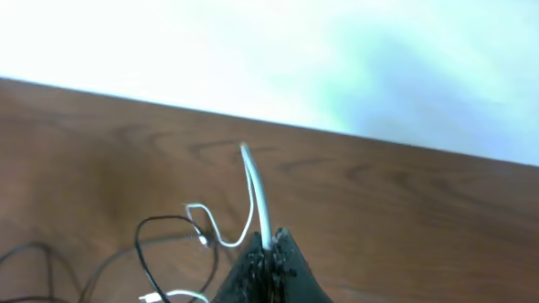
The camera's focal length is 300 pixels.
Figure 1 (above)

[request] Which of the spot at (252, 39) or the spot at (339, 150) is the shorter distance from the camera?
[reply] The spot at (252, 39).
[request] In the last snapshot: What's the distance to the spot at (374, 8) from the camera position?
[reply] 39 centimeters.
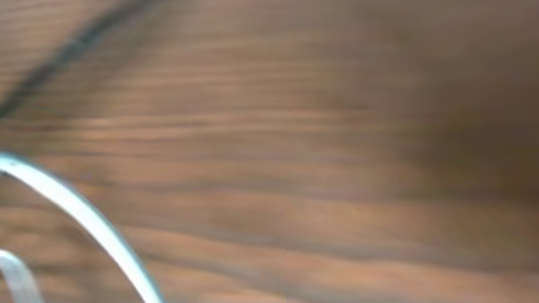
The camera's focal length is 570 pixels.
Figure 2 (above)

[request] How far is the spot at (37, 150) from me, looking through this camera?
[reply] 29 centimeters.
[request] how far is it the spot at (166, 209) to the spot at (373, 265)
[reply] 10 centimeters.
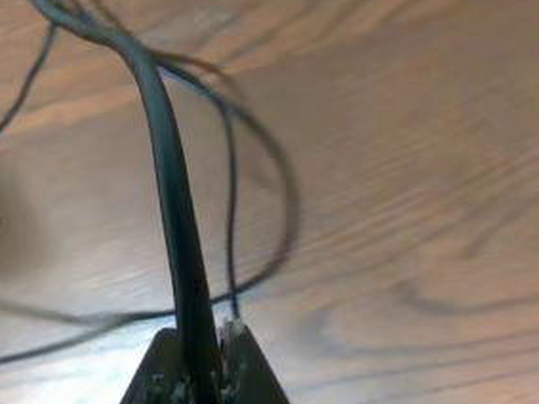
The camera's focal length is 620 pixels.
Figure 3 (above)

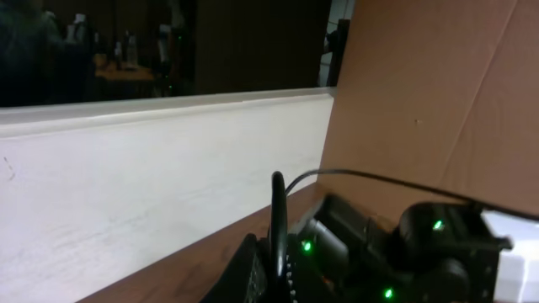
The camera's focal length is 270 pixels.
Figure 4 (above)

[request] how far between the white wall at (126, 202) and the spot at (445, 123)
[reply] 85 centimeters.
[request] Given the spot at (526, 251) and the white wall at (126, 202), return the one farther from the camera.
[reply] The white wall at (126, 202).
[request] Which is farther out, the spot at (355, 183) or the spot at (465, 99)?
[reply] The spot at (355, 183).
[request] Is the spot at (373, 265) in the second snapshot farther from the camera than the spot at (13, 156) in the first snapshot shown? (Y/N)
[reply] N.
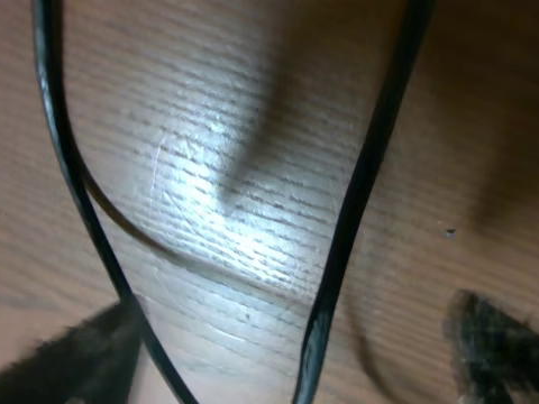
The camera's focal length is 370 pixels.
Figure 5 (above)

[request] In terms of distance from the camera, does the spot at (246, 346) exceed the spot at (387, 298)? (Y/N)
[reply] Y.
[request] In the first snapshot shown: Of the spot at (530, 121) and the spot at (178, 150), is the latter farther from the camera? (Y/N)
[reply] Y.
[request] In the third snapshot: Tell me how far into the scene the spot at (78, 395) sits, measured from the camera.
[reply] 45 centimeters.
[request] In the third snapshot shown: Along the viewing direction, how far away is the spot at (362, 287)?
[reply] 47 centimeters.
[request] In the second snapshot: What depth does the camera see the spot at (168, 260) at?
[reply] 26 centimeters.
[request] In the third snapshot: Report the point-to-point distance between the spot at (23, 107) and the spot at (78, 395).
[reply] 22 centimeters.
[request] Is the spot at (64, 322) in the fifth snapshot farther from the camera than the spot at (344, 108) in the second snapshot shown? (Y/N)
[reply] N.
